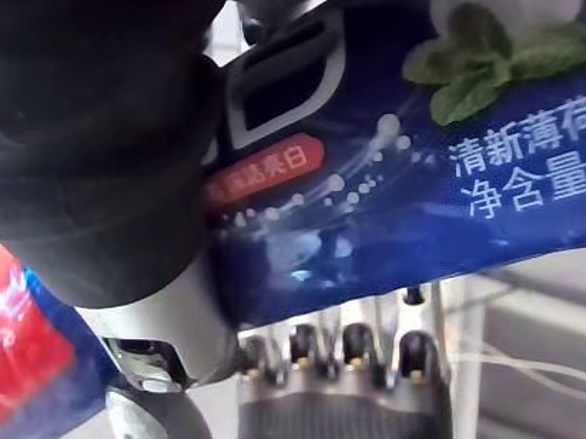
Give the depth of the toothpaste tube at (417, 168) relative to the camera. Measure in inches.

2.7 inches

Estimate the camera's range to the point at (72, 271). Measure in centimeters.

6.2 centimeters

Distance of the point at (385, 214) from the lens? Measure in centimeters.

7.3 centimeters

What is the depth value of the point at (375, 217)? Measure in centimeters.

7.3 centimeters

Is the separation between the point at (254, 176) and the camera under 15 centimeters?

Yes

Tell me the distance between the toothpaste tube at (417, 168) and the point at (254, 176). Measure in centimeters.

2.7 centimeters

